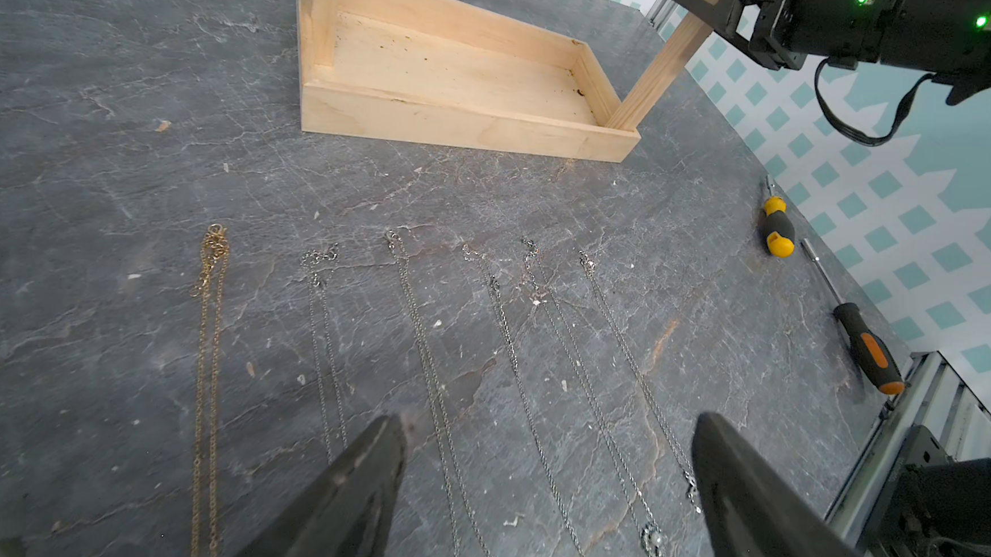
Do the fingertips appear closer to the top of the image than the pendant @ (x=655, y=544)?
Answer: Yes.
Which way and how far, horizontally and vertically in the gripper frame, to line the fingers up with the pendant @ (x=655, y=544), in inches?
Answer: You'd move 2.6 inches right and 6.4 inches down.
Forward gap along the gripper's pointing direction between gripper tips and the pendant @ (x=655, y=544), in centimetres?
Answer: It's 5.5 centimetres.
